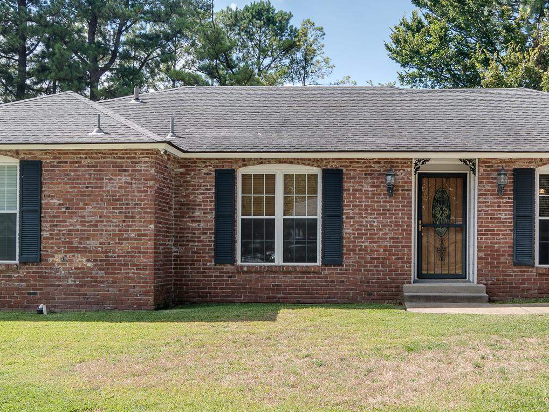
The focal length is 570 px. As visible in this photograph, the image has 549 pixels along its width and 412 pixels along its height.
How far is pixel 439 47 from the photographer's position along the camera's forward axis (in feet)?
80.4

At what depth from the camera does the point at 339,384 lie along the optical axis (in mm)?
5173

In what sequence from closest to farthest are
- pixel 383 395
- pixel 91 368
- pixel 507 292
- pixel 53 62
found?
pixel 383 395 → pixel 91 368 → pixel 507 292 → pixel 53 62

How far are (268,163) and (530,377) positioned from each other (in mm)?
6576

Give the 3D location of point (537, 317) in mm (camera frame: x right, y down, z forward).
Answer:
(3755, 1585, 7799)

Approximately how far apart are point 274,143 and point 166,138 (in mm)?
1947

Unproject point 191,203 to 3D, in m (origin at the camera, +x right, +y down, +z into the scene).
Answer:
(-1.52, -0.05, 10.87)

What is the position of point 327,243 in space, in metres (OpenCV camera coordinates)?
(1.00, 0.69, 10.53)

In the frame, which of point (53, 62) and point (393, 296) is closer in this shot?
point (393, 296)

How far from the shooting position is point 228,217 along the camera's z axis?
10.8 meters

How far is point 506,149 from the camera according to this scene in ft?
32.2

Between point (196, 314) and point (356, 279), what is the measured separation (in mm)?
3056

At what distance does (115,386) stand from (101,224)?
5.05 metres

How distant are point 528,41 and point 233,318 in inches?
825

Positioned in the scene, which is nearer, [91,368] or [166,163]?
[91,368]

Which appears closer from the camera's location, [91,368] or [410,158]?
[91,368]

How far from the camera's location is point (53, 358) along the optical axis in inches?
254

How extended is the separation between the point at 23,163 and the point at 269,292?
4837 millimetres

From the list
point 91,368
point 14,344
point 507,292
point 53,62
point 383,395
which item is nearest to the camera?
point 383,395

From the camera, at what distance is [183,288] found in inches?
431

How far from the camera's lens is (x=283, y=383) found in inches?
208

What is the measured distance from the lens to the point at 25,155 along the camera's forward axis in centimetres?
1024

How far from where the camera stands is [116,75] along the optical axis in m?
27.5
